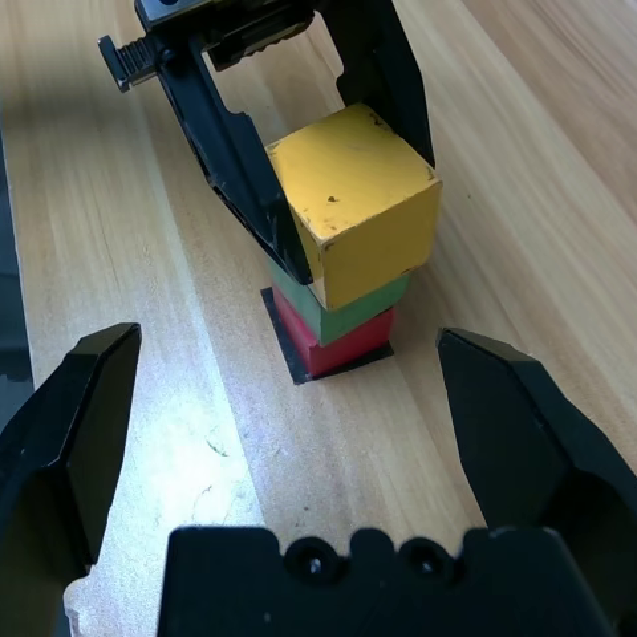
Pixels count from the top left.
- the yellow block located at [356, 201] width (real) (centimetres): 4.3
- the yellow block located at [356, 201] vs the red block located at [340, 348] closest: yellow block
